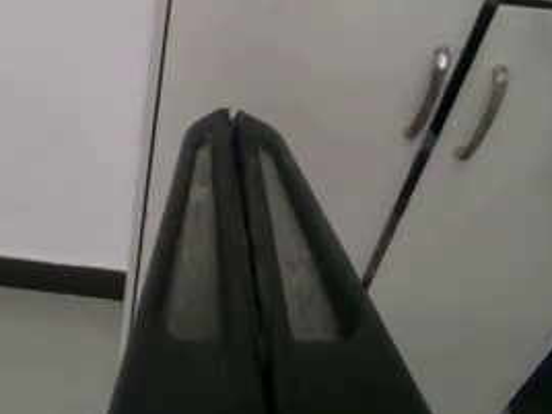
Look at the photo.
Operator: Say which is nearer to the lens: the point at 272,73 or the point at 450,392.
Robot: The point at 272,73
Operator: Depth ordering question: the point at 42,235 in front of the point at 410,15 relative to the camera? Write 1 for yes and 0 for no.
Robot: 0
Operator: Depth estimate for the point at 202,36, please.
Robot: 50.6 cm
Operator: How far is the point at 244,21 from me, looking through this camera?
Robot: 50.3 cm
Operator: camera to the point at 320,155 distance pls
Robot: 60.7 cm
